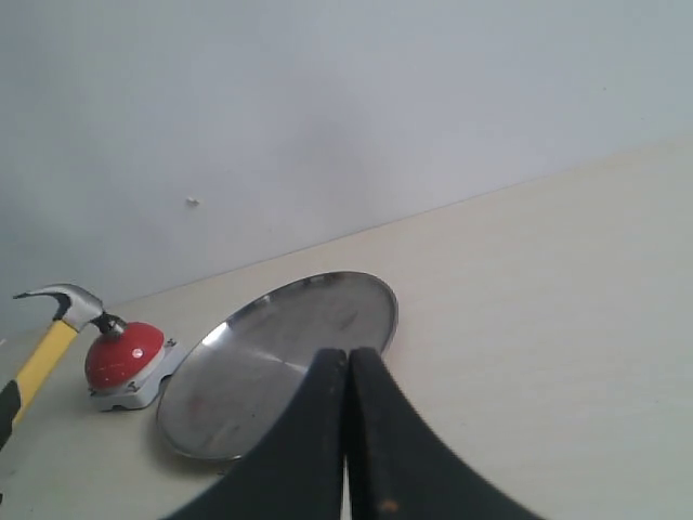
the red dome at (123,354) distance to camera: 0.584m.
viewer distance to the plate at (284,358): 0.541m.
the spot at (436,275) distance from viewpoint: 0.562m.
distance from camera to the spot at (418,274): 0.578m.
farther target (the spot at (567,491), the spot at (423,416)): The spot at (423,416).
the spot at (388,202) depth (from camera): 0.712m.
